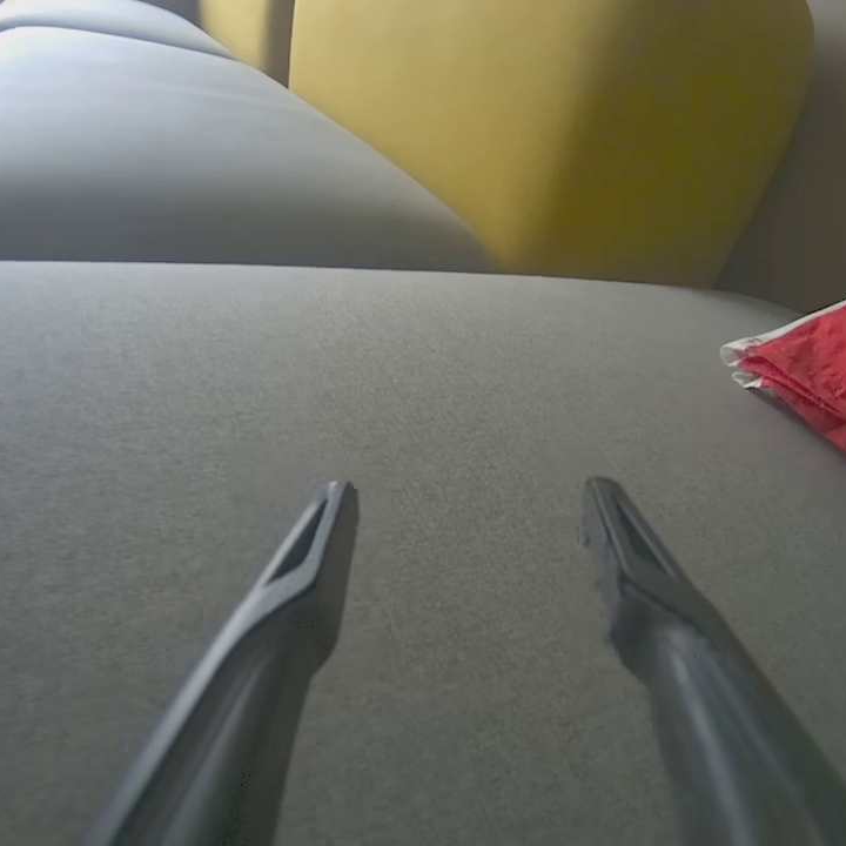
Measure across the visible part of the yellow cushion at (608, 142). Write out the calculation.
Actual size ≈ 57.0 cm
Edges: (369, 142), (786, 142)
Apparent size = 786 - 369 = 417 px
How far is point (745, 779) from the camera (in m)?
0.055
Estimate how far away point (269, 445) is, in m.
0.225
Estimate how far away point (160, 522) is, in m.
0.183
